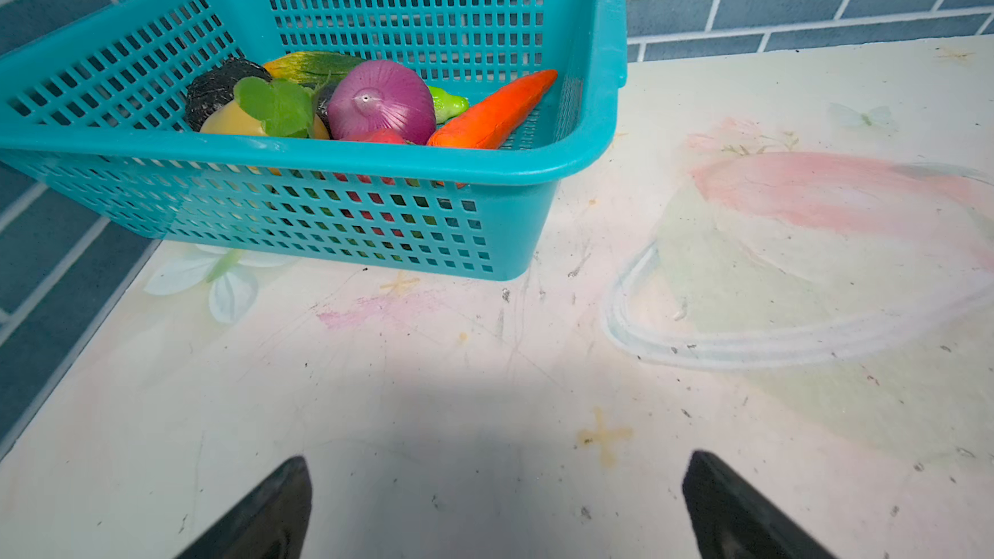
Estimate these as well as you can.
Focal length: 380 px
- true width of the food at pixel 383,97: 5 cm
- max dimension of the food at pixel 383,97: 7 cm
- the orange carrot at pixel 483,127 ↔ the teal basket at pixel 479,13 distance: 12 cm
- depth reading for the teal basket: 33 cm
